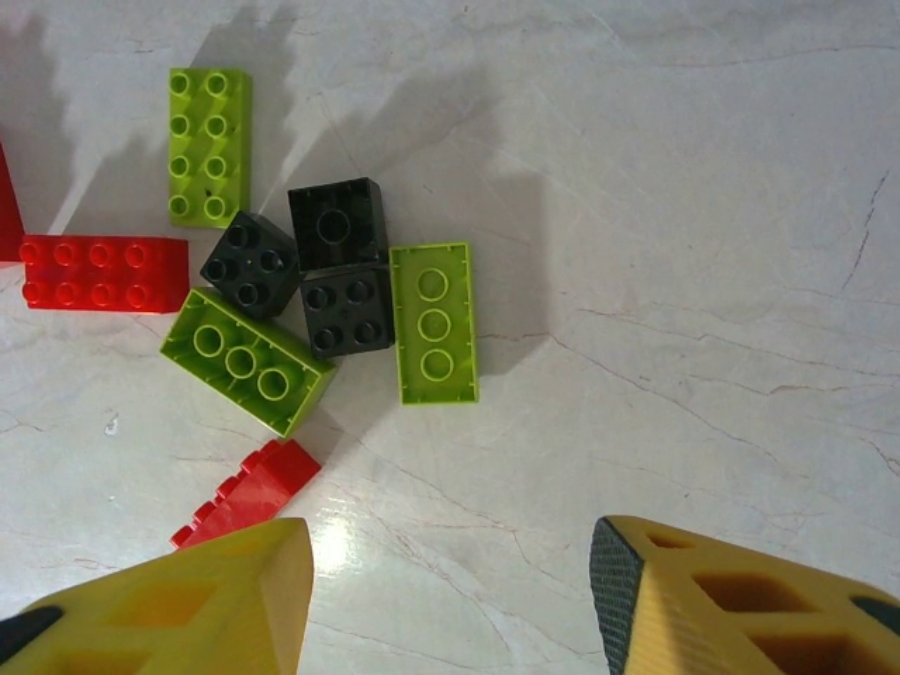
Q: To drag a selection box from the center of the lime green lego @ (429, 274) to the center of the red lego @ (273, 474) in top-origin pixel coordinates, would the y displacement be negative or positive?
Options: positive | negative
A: positive
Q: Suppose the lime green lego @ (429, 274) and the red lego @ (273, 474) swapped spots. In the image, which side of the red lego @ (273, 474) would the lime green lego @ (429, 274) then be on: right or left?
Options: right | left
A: left
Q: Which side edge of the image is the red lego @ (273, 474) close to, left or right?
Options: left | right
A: left
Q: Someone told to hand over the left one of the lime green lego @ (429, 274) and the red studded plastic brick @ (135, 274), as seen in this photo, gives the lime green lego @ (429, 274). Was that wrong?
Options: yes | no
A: yes
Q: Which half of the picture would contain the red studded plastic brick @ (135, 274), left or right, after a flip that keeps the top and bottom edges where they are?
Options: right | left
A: right
